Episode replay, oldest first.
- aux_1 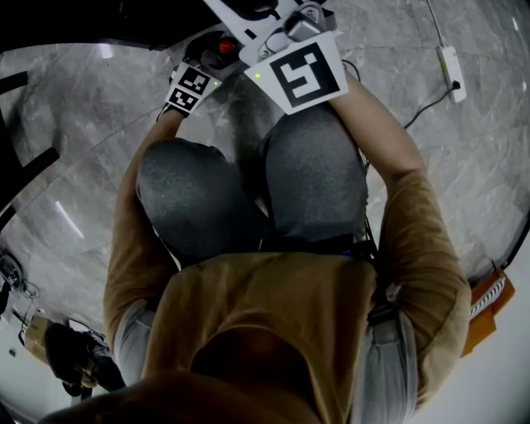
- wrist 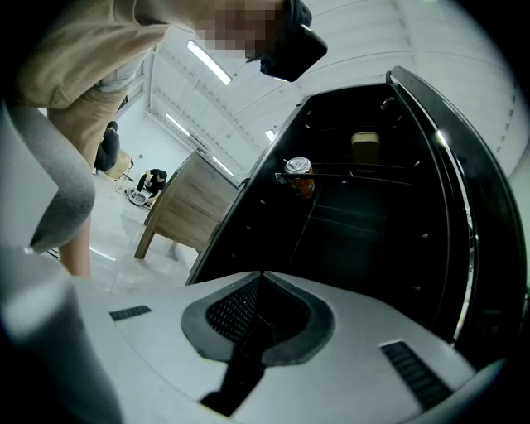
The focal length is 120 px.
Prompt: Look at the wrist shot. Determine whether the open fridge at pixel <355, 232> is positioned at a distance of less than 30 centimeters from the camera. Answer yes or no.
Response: No

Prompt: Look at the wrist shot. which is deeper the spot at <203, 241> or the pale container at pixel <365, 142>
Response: The spot at <203, 241>

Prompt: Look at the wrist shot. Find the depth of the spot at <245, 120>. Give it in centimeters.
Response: 291.7 centimeters

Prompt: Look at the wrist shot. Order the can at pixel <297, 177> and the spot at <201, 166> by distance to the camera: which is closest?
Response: The can at pixel <297, 177>

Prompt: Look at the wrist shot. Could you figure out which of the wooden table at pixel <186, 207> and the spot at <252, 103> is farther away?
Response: The spot at <252, 103>

